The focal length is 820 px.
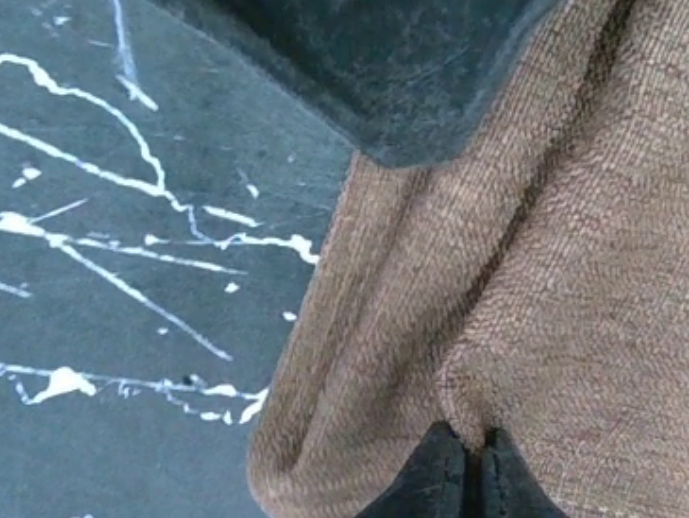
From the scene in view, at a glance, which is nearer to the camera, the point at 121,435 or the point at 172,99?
the point at 172,99

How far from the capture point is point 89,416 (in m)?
0.165

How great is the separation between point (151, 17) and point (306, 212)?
3.8cm

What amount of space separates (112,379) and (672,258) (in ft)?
0.345

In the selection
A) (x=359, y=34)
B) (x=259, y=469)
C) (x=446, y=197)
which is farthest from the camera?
(x=259, y=469)

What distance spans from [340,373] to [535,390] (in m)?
0.035

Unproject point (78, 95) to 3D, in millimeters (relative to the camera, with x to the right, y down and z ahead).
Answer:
(-42, -26, 145)

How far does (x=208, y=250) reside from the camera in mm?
151

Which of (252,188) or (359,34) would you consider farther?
(252,188)

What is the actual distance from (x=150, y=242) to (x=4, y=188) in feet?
0.083

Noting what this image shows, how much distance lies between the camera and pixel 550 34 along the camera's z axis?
0.122 metres

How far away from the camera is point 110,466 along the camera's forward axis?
0.168 m

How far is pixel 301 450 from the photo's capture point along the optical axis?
0.153m

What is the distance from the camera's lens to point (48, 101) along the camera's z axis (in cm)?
14.6

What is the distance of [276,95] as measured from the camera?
0.140 meters

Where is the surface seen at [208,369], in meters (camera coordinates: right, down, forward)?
(-0.025, 0.021, 0.158)

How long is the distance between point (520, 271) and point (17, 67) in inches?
3.45

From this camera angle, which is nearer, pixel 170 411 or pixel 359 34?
pixel 359 34

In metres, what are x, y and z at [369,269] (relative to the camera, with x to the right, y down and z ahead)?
(0.005, 0.002, 0.141)

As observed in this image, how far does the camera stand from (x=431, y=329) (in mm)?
142

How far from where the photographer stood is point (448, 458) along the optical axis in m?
0.121

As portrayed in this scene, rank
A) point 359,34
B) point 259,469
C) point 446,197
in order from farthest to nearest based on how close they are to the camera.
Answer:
point 259,469
point 446,197
point 359,34
